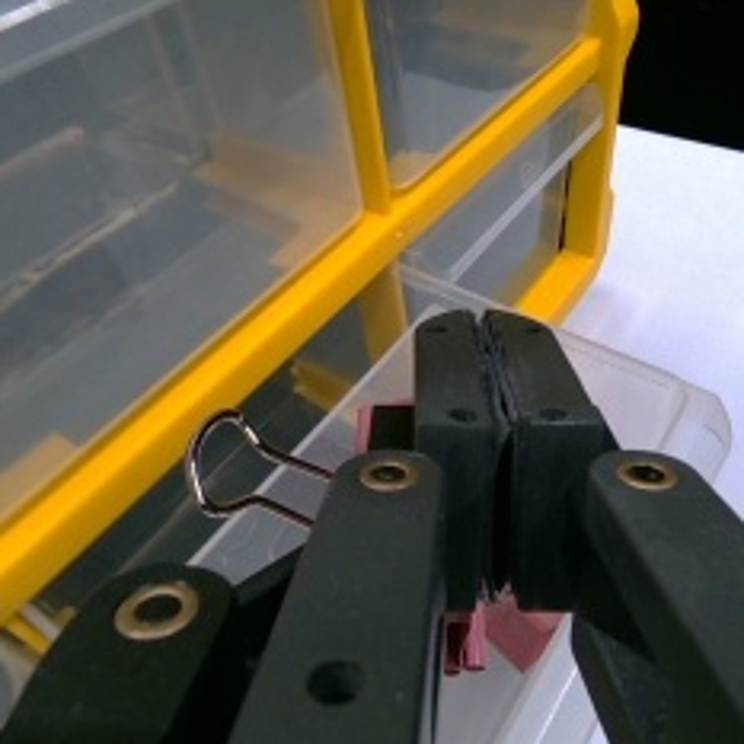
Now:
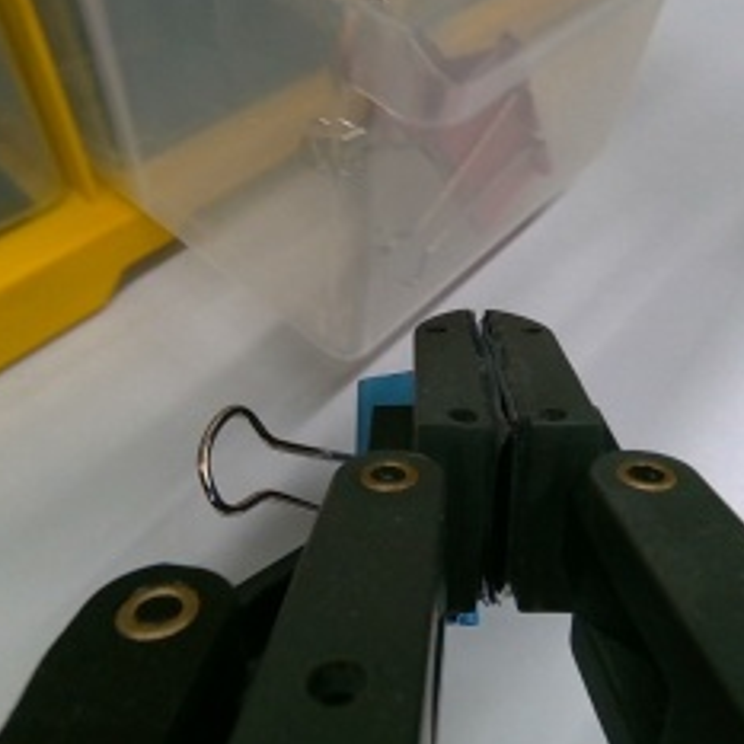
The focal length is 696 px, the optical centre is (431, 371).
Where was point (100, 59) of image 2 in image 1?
hidden
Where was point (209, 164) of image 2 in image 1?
out of view
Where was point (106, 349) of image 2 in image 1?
out of view
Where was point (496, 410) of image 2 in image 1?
on the gripper
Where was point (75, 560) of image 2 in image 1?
out of view
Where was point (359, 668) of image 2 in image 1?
on the gripper
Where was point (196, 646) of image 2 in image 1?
on the gripper
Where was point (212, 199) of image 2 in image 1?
out of view
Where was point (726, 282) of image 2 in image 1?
out of view
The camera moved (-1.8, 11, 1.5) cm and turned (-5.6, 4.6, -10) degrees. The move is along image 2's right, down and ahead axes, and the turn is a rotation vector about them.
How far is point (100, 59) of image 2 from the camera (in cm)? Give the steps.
In image 1: hidden, so can't triangulate
Depth ~ 13.7 cm
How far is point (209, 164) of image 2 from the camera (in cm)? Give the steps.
In image 1: out of view, so can't triangulate
Depth ~ 13.7 cm
